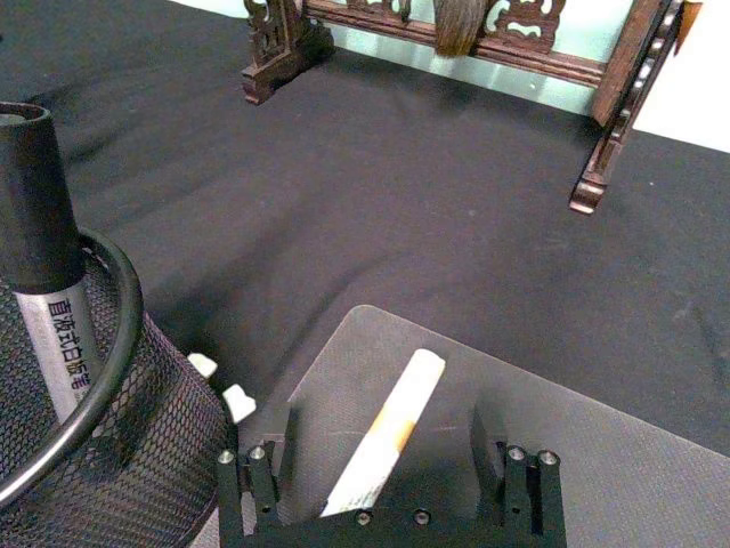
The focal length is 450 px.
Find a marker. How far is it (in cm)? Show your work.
Position in the image: (402, 409)
Edge pixels: (368, 429), (403, 449)
Size in pixels = sqrt((403 - 368)**2 + (449 - 429)**2) = 40 px
True size ~ 1.6 cm
Depth = focal length * true size / size in pixels = 450 * 1.6 / 40 = 18.0 cm
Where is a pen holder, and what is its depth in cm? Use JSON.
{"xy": [113, 344], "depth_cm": 10.6}
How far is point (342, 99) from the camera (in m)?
0.346
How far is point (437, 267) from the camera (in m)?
0.238
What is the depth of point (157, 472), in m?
0.147
